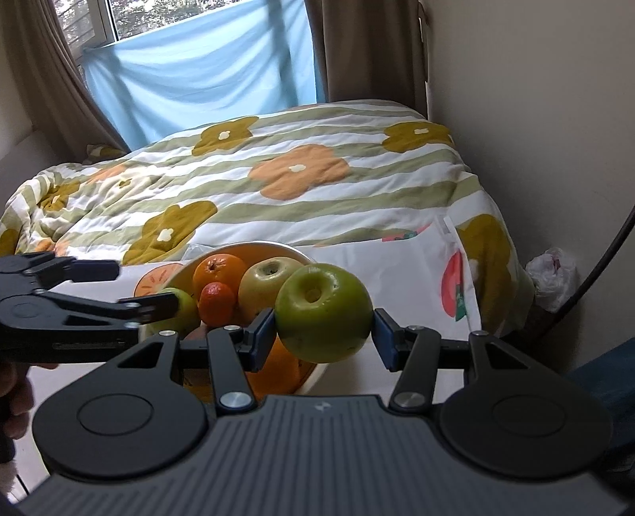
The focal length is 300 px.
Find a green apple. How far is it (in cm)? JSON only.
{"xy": [322, 310], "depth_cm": 11.8}
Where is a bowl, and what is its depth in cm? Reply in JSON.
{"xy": [256, 251], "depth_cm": 31.7}
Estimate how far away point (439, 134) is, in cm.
85.2
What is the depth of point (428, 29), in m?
0.963
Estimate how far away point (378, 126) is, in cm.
97.3
